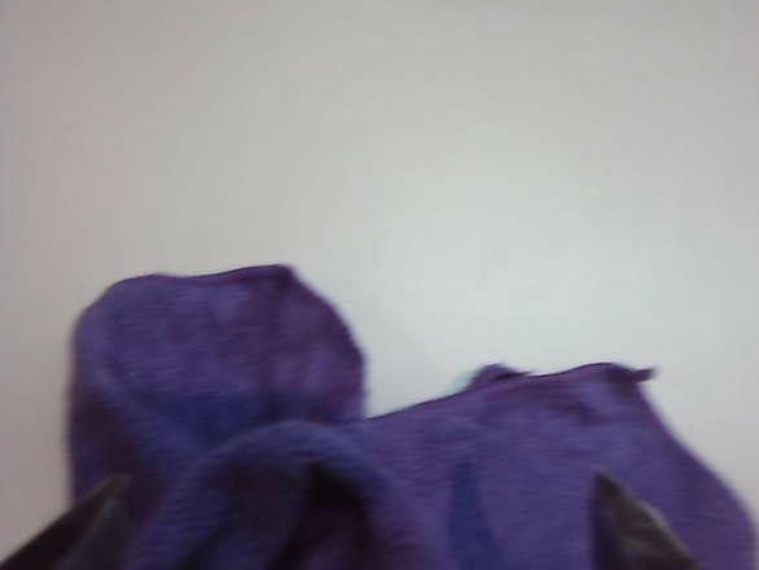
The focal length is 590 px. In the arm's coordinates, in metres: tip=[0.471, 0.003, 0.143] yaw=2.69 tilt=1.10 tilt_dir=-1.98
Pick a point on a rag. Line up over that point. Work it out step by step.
Rag: at (417, 454)
Where the gripper would land: (381, 538)
Error right in the image: about 0.007 m
Error up in the image: about 0.025 m
Image right, in the arm's axes = (cos(yaw), sin(yaw)) = (cos(2.69), sin(2.69)) = (-0.900, 0.436)
Image up, in the arm's axes = (-sin(yaw), cos(yaw)) = (-0.436, -0.900)
Move = error right * image right + error up * image up = 0.007 * (-0.900, 0.436) + 0.025 * (-0.436, -0.900) = (-0.017, -0.019) m
New position = tip + move = (0.471, 0.003) + (-0.017, -0.019) = (0.454, -0.016) m
Length of the move = sqrt((-0.017)^2 + (-0.019)^2) = 0.025 m
Lined up already (within 0.02 m)? 0.025 >= 0.02, so no
